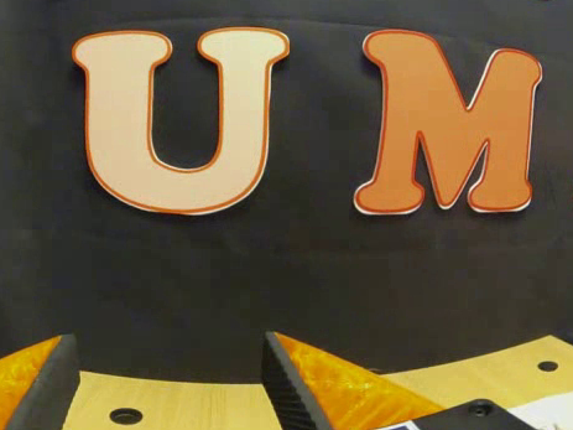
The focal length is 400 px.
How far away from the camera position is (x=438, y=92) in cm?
60.0

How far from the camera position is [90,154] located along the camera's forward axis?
53.9cm

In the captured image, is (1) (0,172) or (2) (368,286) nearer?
(1) (0,172)

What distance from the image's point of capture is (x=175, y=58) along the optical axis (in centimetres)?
54.0

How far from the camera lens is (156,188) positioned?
0.570 m

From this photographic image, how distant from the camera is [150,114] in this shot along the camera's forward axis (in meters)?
0.547

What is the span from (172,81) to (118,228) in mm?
274

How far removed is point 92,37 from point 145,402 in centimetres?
68.8

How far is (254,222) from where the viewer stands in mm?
608

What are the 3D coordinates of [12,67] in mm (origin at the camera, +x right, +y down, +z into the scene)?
(-429, -269, 482)

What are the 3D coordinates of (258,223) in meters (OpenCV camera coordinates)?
(-0.043, 0.015, 0.609)

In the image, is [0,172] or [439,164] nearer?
[0,172]

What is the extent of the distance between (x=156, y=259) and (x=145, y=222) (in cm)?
7.0

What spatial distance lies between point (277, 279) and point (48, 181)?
409 mm

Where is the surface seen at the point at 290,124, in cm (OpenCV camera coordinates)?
(0.9, -15.3, 58.5)

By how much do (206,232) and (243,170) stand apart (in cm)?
12.1

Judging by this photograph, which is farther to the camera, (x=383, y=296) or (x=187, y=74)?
(x=383, y=296)

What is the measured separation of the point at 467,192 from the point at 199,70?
50.3 cm

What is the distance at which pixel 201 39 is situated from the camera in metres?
0.538

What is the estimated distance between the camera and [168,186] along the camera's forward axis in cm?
57.2

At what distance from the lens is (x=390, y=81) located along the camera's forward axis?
587 mm
